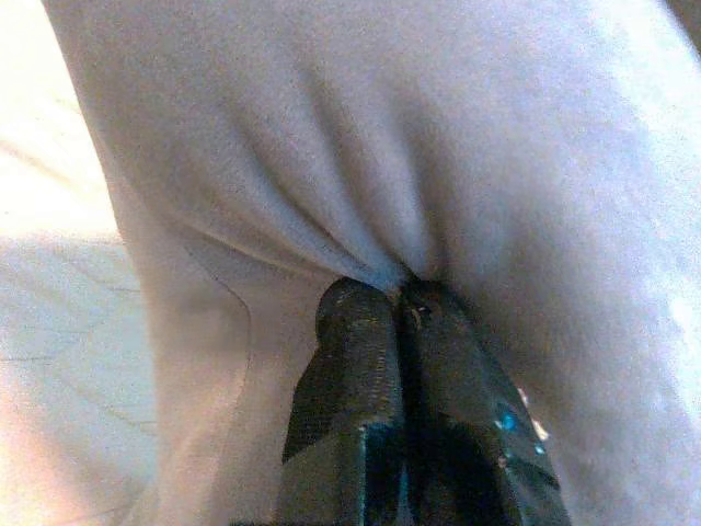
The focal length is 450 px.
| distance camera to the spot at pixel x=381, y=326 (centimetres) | 7 |
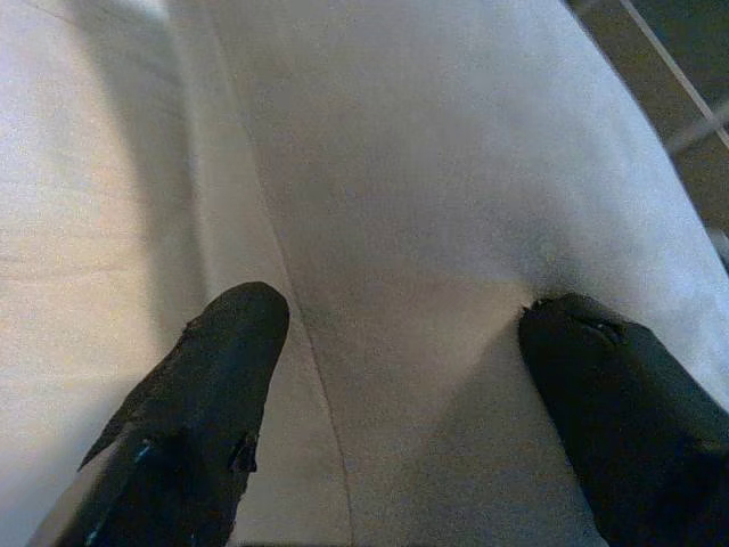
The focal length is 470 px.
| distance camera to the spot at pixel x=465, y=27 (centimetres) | 11 |
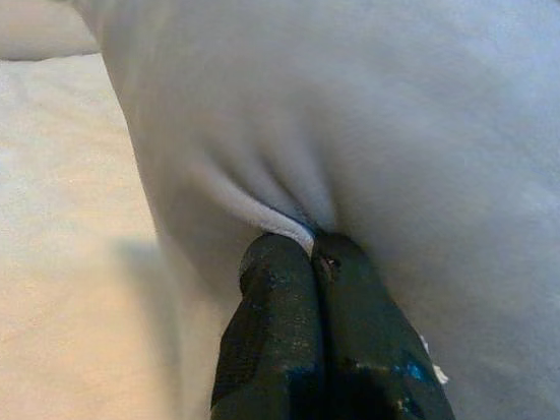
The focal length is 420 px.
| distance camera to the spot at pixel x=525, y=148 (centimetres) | 9 |
